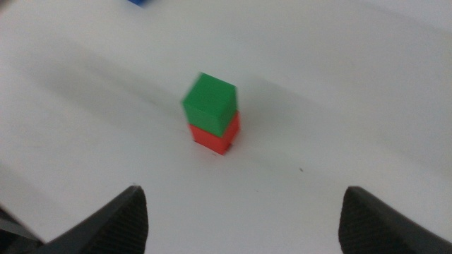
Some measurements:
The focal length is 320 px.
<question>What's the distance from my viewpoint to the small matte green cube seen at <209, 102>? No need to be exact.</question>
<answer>about 38 cm</answer>
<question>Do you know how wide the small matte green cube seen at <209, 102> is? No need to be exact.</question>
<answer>about 6 cm</answer>
